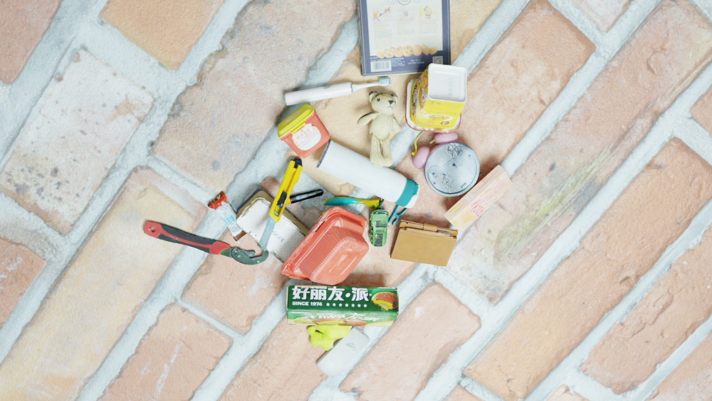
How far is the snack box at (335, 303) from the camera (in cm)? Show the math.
Edges: (286, 304), (398, 307)
Actual size ≈ 24.6 cm
Size in the image = √((398 - 286)² + (307 - 304)²) = 112 px
Focal length ≈ 510 px
Distance from the camera = focal length × actual size / size in the image = 510 × 24.6 / 112 = 112.0 cm
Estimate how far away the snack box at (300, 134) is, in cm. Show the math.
Edges: (279, 138), (315, 110)
Actual size ≈ 9.3 cm
Size in the image = √((315 - 279)² + (138 - 110)²) = 46 px
Distance from the camera = focal length × actual size / size in the image = 510 × 9.3 / 46 = 103.1 cm
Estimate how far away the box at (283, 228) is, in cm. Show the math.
Edges: (245, 202), (296, 247)
Actual size ≈ 14.4 cm
Size in the image = √((296 - 245)² + (247 - 202)²) = 68 px
Distance from the camera = focal length × actual size / size in the image = 510 × 14.4 / 68 = 108.0 cm
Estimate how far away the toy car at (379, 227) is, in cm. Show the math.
Edges: (379, 208), (375, 246)
Actual size ≈ 8.4 cm
Size in the image = √((379 - 375)² + (246 - 208)²) = 38 px
Distance from the camera = focal length × actual size / size in the image = 510 × 8.4 / 38 = 112.7 cm
